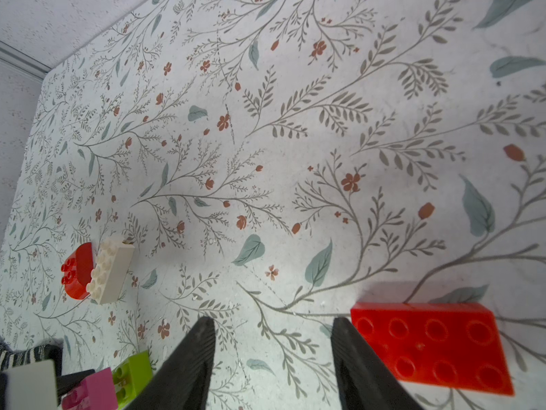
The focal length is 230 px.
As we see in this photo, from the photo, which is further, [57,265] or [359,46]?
[57,265]

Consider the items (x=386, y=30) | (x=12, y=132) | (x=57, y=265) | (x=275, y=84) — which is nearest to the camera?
(x=386, y=30)

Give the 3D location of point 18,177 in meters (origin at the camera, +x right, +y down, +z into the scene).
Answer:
(-0.653, -0.067, 0.583)

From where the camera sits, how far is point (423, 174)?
142mm

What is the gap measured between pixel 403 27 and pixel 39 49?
80.8 centimetres

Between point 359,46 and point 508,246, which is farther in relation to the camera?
point 359,46

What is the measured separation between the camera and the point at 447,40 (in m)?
0.15

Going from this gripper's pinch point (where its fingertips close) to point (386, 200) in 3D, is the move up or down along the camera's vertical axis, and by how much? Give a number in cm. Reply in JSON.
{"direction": "up", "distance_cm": 5.2}

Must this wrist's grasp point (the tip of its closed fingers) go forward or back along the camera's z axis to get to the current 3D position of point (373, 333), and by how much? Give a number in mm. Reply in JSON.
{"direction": "forward", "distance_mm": 27}

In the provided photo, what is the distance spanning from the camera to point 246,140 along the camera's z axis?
0.710 feet

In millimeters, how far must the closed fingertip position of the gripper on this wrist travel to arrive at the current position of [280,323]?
83

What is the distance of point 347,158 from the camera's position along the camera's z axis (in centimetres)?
16.7

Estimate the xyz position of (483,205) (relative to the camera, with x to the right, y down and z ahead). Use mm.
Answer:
(116, 0, 126)

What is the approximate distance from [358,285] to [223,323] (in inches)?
4.58

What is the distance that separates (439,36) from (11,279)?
73.0cm

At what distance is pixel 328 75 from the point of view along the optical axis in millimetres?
185

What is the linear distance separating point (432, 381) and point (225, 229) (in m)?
0.17

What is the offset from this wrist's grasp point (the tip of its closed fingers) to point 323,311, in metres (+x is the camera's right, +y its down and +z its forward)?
(0.034, 0.019, 0.062)

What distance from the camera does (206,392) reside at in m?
0.09

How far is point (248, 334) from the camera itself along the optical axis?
0.600 ft

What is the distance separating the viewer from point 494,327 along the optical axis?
103 millimetres

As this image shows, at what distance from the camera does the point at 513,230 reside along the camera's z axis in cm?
11.9

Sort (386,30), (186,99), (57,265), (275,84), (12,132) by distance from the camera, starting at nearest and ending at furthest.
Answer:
(386,30), (275,84), (186,99), (57,265), (12,132)

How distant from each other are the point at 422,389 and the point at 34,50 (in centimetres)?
91.1

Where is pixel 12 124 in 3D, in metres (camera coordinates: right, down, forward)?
(-0.660, -0.191, 0.574)

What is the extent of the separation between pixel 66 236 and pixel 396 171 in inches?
18.55

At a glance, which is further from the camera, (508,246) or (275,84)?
(275,84)
